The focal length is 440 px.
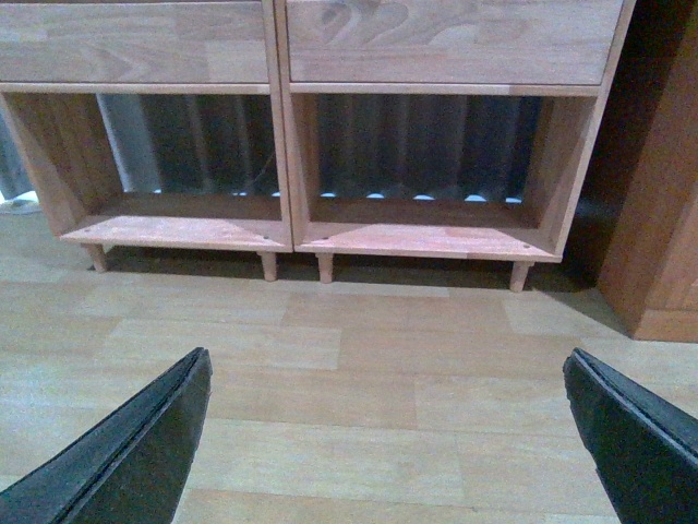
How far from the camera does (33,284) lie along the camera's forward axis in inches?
42.76

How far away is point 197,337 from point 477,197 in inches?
33.00

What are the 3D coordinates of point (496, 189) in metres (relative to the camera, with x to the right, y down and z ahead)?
(0.422, -0.221, 1.235)

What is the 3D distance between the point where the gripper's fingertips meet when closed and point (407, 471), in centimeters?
62.6

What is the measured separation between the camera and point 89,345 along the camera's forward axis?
0.907 metres

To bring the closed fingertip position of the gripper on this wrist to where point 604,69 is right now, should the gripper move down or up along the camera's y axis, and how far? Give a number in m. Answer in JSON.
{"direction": "up", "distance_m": 0.365}

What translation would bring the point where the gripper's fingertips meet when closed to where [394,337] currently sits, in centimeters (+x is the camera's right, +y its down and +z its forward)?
(8.7, 12.6, 80.8)

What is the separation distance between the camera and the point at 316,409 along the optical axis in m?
0.753

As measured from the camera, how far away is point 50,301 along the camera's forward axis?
1.028m

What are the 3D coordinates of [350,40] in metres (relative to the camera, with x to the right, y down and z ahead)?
(0.003, -0.401, 0.767)

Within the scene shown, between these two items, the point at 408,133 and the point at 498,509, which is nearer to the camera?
the point at 498,509

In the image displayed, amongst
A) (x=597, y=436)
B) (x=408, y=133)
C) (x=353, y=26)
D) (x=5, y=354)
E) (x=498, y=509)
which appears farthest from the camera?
(x=408, y=133)

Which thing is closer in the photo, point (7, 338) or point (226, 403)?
point (226, 403)

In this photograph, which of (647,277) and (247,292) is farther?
(247,292)

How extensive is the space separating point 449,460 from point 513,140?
841 mm

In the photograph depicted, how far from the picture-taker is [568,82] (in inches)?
30.00

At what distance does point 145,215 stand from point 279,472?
0.817m

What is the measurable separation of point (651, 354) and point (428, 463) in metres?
0.532

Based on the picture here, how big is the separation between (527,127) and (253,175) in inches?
30.00

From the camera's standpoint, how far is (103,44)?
31.37 inches

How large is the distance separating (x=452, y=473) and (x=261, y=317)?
1.717 ft

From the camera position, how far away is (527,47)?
73.9 cm

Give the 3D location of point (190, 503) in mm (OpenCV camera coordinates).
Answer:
(-227, 340, 617)

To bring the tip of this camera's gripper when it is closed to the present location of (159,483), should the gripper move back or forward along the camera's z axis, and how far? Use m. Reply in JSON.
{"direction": "back", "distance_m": 0.022}

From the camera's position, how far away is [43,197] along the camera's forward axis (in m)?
1.024

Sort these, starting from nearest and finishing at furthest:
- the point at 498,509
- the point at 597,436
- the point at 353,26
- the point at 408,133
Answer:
1. the point at 597,436
2. the point at 498,509
3. the point at 353,26
4. the point at 408,133

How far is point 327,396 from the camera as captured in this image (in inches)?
30.54
